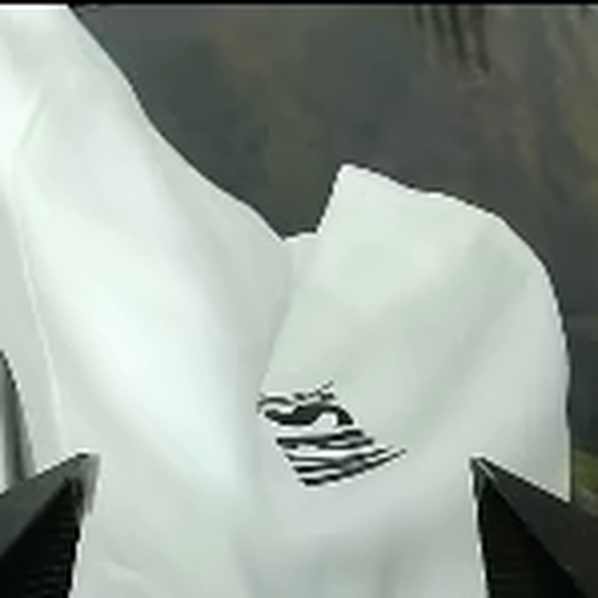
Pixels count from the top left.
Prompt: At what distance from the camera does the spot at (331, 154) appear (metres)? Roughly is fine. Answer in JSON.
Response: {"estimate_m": 0.69}

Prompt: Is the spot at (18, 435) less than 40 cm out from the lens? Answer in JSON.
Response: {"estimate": false}

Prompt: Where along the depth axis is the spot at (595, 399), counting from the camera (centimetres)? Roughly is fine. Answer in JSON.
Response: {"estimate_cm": 48}

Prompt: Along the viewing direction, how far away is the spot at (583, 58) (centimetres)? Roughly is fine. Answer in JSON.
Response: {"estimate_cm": 67}

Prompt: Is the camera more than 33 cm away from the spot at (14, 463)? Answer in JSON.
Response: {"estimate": true}

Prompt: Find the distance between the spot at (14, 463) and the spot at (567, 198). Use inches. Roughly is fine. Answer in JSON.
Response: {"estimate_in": 15}

